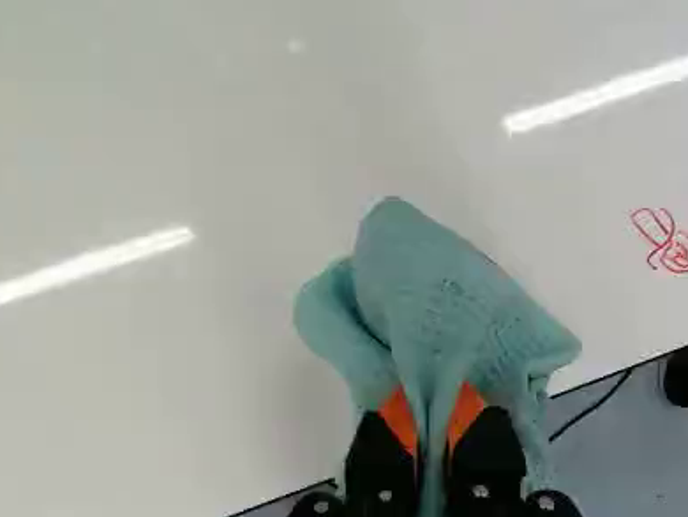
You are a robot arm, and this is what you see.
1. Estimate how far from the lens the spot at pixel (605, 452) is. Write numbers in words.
Ninety centimetres
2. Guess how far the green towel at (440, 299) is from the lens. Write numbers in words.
Nineteen centimetres
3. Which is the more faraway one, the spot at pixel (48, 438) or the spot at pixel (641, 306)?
The spot at pixel (48, 438)
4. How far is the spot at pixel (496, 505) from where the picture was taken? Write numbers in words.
Eleven centimetres
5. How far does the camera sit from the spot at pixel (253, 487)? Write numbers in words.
Thirty-two centimetres
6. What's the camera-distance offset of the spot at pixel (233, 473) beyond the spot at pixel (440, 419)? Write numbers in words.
Eighteen centimetres
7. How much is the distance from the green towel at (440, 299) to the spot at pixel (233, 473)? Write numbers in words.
Twenty-four centimetres
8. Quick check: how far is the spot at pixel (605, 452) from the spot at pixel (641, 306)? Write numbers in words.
Eighty-six centimetres
